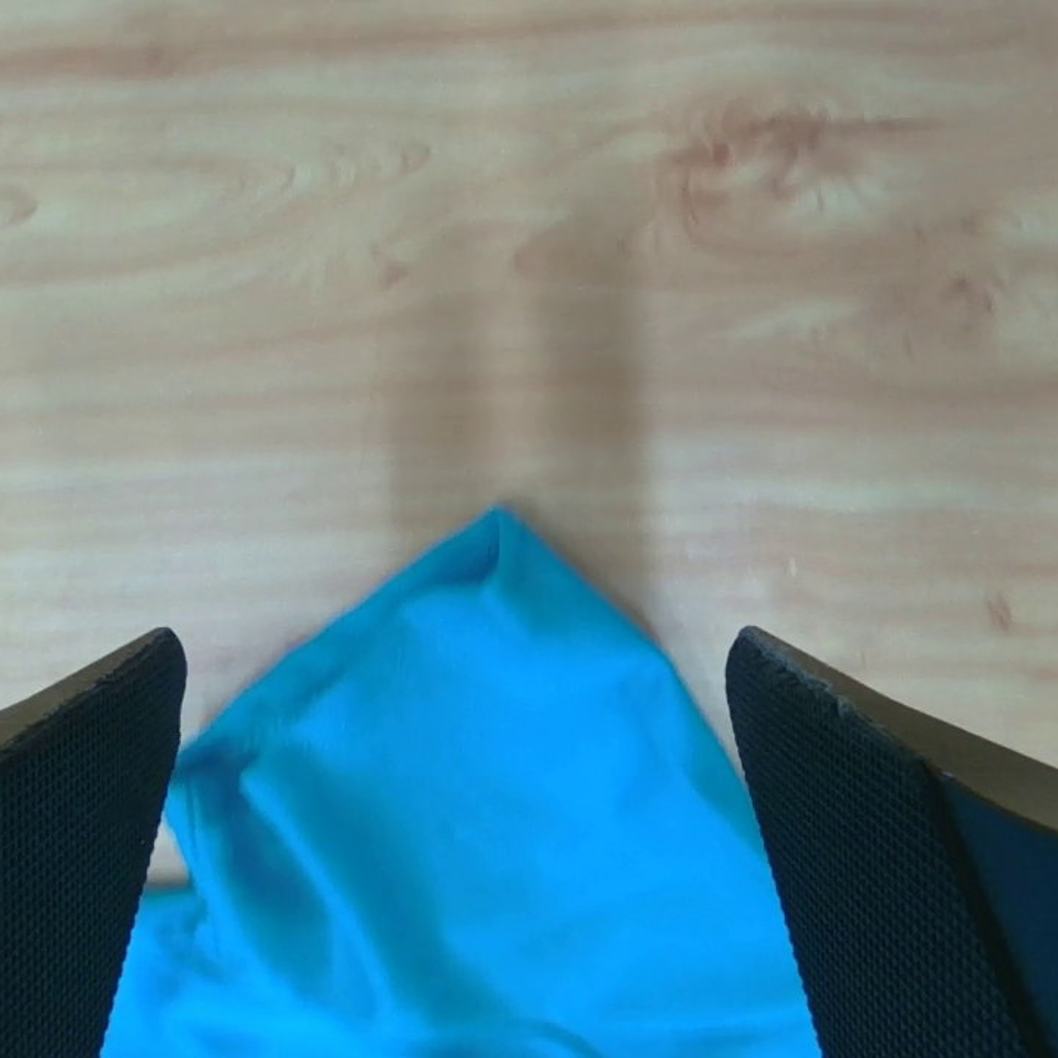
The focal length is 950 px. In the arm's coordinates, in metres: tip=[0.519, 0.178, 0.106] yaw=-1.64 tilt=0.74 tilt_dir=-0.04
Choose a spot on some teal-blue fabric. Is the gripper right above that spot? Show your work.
Teal-blue fabric: pixel (459, 810)
Where the gripper would land: (475, 550)
Offset right in the image ≈ -0.005 m
Offset up in the image ≈ -0.069 m
Image right, in the arm's axes = (cos(yaw), sin(yaw)) = (cos(-1.64), sin(-1.64)) = (-0.069, -0.998)
Image up, in the arm's axes = (-sin(yaw), cos(yaw)) = (0.998, -0.069)
Move = offset right · image right + offset up · image up = -0.005 · (-0.069, -0.998) + (-0.069) · (0.998, -0.069) = (-0.069, 0.010) m
Goal = tip + move = (0.519, 0.178) + (-0.069, 0.010) = (0.450, 0.188) m
Length of the move = √((-0.069)² + 0.010²) = 0.070 m
Lined up (within 0.02 m)? 0.070 ≥ 0.02, so no
